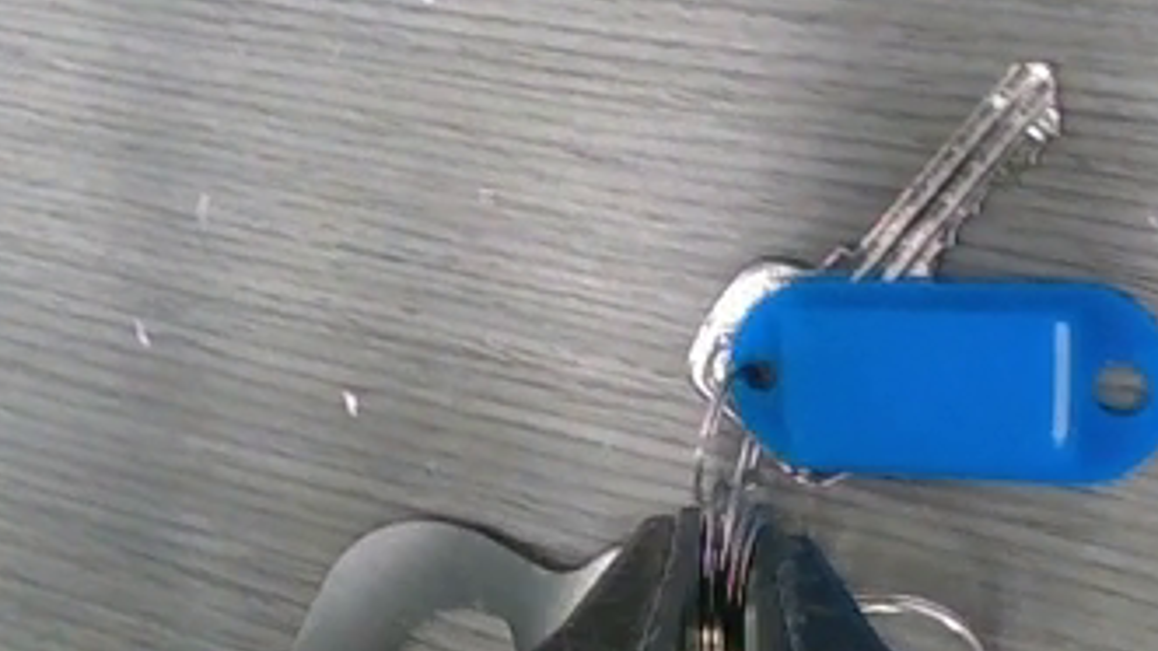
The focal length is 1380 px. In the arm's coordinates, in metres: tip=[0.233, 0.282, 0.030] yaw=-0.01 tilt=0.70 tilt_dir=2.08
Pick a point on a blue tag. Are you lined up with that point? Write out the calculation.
Blue tag: pixel (862, 376)
Spot straight below the gripper: (766, 526)
Error right in the picture ≈ 0.013 m
Error up in the picture ≈ 0.020 m
Picture right, in the arm's axes = (cos(yaw), sin(yaw)) = (cos(-0.01), sin(-0.01)) = (1.000, -0.010)
Picture up, in the arm's axes = (-sin(yaw), cos(yaw)) = (0.010, 1.000)
Move = error right * picture right + error up * picture up = 0.013 * (1.000, -0.010) + 0.020 * (0.010, 1.000) = (0.013, 0.020) m
New position = tip + move = (0.233, 0.282) + (0.013, 0.020) = (0.246, 0.302) m
Distance to move = sqrt(0.013^2 + 0.020^2) = 0.024 m
Lined up (within 0.02 m)? 0.024 >= 0.02, so no
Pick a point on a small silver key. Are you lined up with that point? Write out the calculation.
Small silver key: pixel (1009, 131)
Spot straight below the gripper: (766, 526)
Error right in the picture ≈ 0.026 m
Error up in the picture ≈ 0.046 m
Picture right, in the arm's axes = (cos(yaw), sin(yaw)) = (cos(-0.01), sin(-0.01)) = (1.000, -0.010)
Picture up, in the arm's axes = (-sin(yaw), cos(yaw)) = (0.010, 1.000)
Move = error right * picture right + error up * picture up = 0.026 * (1.000, -0.010) + 0.046 * (0.010, 1.000) = (0.026, 0.046) m
New position = tip + move = (0.233, 0.282) + (0.026, 0.046) = (0.259, 0.328) m
Distance to move = sqrt(0.026^2 + 0.046^2) = 0.053 m
Lined up (within 0.02 m)? 0.053 >= 0.02, so no
